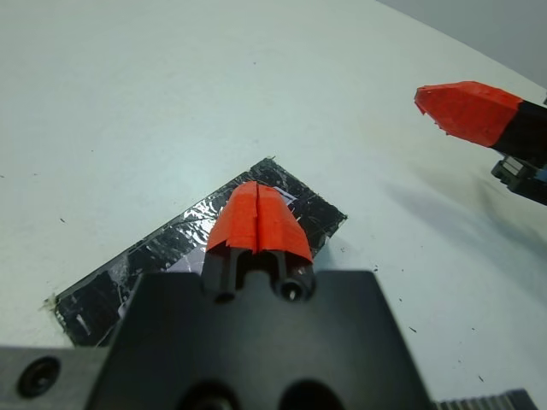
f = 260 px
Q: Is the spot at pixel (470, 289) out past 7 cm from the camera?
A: Yes.
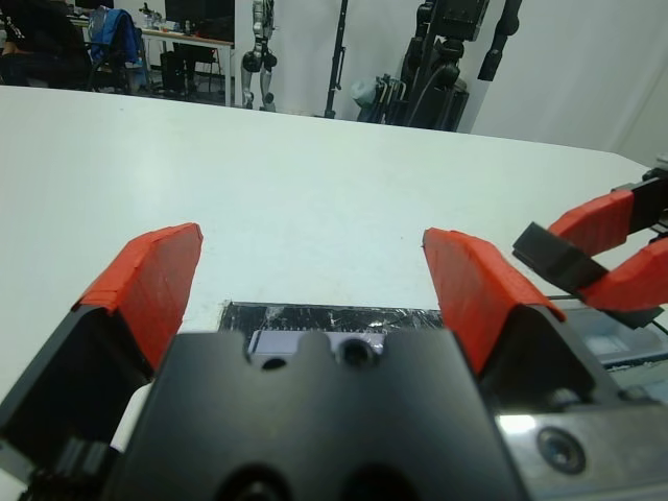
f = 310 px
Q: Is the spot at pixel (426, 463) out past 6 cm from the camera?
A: No.
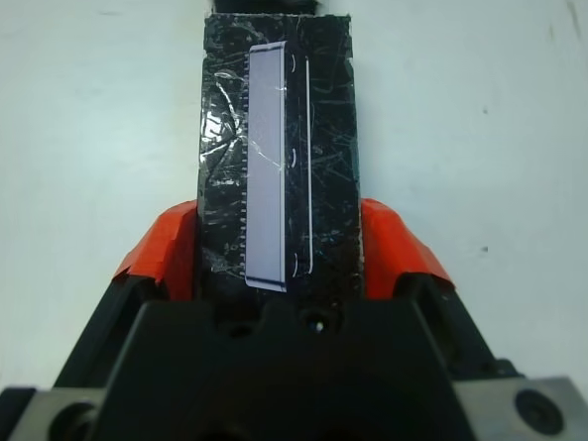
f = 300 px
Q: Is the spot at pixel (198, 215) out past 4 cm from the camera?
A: Yes.
